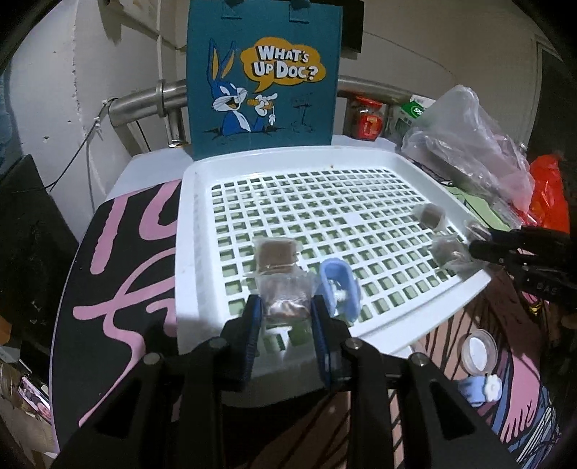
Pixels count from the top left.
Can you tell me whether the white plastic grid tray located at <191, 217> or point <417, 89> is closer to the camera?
The white plastic grid tray located at <191, 217>.
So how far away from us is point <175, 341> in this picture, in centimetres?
12.9 centimetres.
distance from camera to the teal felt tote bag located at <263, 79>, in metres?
0.293 metres.
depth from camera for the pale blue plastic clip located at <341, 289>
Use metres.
0.136 metres.
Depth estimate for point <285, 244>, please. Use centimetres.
15.9 centimetres.
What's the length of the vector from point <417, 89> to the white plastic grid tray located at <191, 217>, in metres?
2.351 metres.
